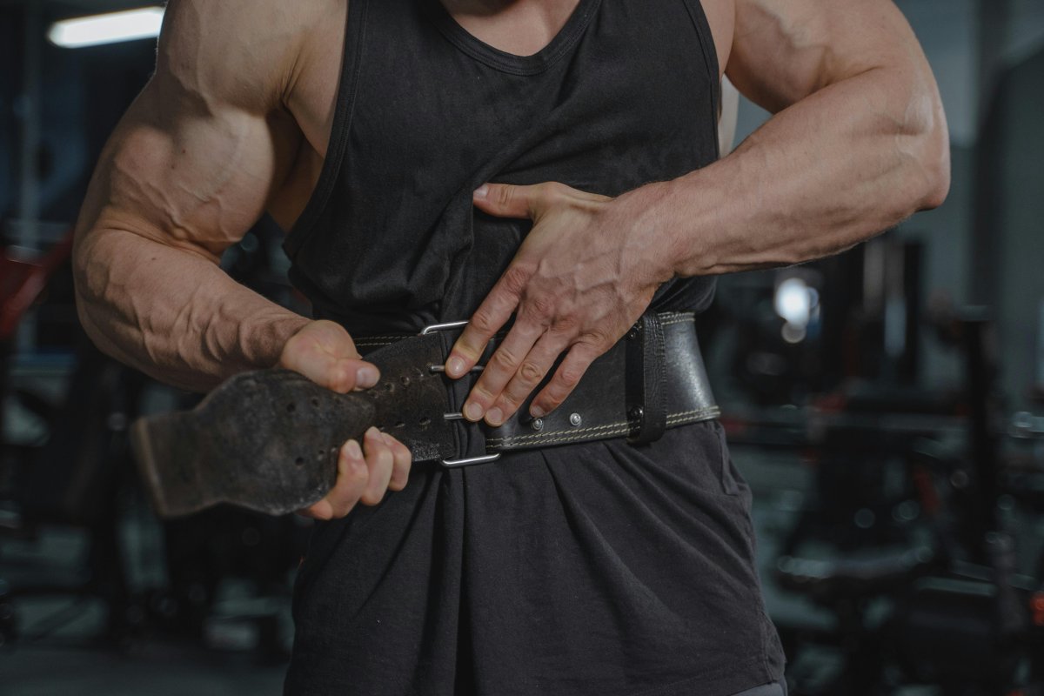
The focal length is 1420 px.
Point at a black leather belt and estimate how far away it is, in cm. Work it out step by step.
Position in the image: (407, 404)
Endpoints: (136, 458), (704, 371)
Span in pixels = sqrt((704 - 136)**2 + (458 - 371)**2) = 575 px
Physical span ~ 44.5 cm
Depth = focal length * physical span / span in pixels = 1420 * 44.5 / 575 = 109.9 cm
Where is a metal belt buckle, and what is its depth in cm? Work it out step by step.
Position in the image: (456, 415)
Endpoints: (442, 324), (470, 465)
Span in pixels = sqrt((470 - 442)**2 + (465 - 324)**2) = 144 px
Physical span ~ 11.6 cm
Depth = focal length * physical span / span in pixels = 1420 * 11.6 / 144 = 114.4 cm
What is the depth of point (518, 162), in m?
1.184
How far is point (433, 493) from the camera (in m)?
1.161
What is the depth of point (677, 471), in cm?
121.9
